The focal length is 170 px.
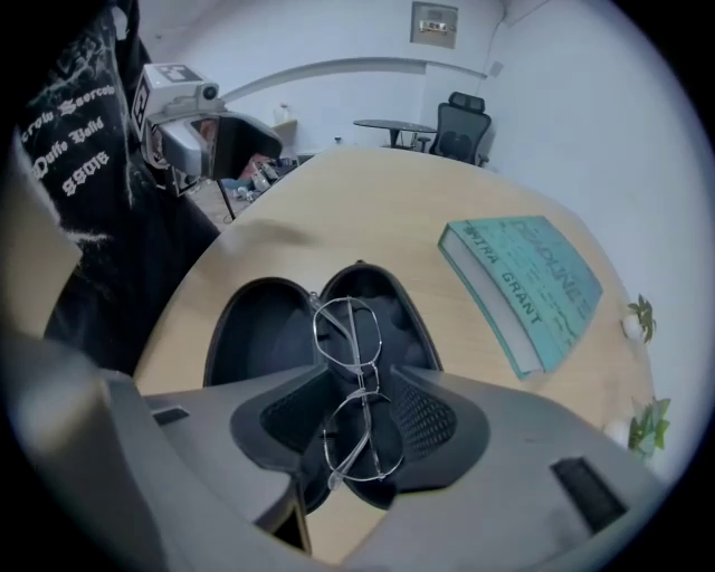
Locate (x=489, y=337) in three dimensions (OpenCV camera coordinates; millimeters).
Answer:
(124, 54, 130)

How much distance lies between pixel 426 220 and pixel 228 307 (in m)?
0.255

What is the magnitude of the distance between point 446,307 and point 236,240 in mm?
283

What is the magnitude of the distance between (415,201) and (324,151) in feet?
1.276

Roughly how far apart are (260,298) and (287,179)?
1.033 ft

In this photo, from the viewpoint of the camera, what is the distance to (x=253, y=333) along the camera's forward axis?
0.410ft

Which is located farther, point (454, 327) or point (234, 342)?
point (454, 327)

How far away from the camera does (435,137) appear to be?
128.4 cm

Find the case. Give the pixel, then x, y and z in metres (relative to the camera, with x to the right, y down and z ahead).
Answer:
[258,330], at (-0.086, 0.042, 0.128)

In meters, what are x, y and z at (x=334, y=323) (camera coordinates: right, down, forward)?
(-0.020, 0.035, 0.135)

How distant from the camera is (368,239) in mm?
202

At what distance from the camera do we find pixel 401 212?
0.236m

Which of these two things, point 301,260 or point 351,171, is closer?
point 301,260

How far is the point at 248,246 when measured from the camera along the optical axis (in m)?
0.201

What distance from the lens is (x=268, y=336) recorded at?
0.130 m

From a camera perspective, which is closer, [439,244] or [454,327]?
[454,327]

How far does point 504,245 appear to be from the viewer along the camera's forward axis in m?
0.149

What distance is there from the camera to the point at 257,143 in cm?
14.3
